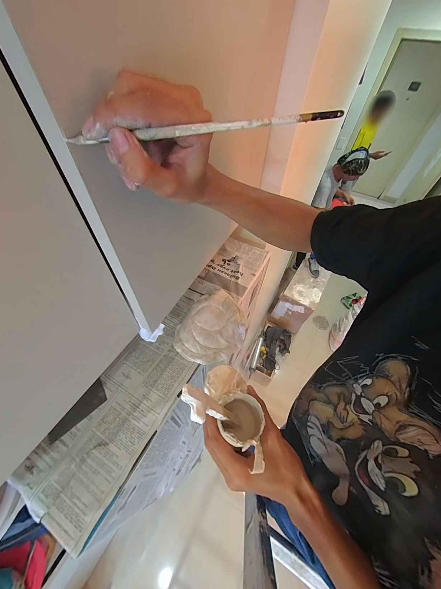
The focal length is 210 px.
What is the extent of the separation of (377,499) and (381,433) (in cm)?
7.2

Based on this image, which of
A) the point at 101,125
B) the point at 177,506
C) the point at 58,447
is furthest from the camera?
the point at 177,506

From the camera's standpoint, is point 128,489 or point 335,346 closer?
point 128,489

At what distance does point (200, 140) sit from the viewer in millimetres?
161

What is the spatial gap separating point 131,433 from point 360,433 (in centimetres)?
35.9

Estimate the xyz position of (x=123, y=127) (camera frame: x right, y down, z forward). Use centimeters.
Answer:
(-6.2, -10.7, 13.7)

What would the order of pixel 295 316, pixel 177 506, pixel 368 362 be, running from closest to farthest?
pixel 368 362 < pixel 177 506 < pixel 295 316

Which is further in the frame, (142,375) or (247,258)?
(247,258)

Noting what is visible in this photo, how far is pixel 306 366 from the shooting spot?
7.566 feet

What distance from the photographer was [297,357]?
2.322 m

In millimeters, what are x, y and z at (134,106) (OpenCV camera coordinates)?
(-53, -116, 131)

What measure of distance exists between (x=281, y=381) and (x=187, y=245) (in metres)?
2.083

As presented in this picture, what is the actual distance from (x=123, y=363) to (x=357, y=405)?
1.397ft

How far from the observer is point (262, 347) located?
223.0 cm

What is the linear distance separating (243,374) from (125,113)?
6.996 ft

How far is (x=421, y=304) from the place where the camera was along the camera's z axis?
0.237 m

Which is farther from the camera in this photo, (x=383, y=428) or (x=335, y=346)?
(x=335, y=346)

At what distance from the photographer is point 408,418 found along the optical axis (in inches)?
9.80

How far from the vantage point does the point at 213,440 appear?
252 mm

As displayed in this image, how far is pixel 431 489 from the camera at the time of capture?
0.204 metres

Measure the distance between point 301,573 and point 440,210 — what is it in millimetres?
622

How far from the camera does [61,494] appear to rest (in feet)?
1.029

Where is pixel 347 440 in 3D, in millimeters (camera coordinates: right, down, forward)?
(193, 223, 327)
